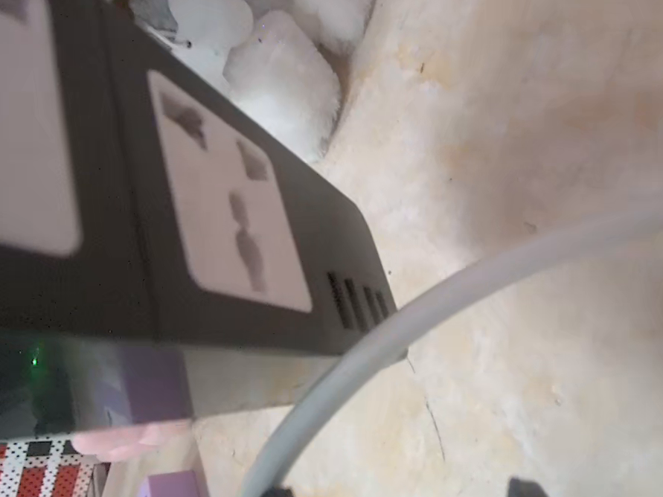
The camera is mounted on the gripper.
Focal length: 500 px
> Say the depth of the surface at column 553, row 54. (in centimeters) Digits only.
16.3
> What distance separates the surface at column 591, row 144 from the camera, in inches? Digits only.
5.7
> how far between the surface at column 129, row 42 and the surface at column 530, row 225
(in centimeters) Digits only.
12.9
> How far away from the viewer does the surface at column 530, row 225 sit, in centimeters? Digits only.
16.1
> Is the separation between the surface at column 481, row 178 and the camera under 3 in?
No
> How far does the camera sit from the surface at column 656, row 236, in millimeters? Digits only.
125
